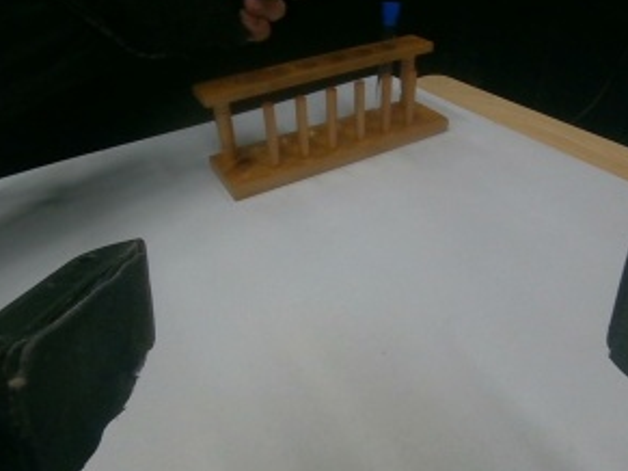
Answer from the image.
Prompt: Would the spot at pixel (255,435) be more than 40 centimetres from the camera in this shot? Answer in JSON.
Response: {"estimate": false}

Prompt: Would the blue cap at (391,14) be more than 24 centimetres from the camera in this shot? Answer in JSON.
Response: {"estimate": true}

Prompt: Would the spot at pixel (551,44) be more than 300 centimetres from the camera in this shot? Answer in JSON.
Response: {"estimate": false}

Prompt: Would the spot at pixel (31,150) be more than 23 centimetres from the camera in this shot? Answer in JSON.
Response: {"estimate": true}

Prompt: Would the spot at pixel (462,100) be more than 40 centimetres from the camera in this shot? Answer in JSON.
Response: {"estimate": true}

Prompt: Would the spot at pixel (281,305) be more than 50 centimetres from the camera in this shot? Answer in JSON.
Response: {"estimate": false}

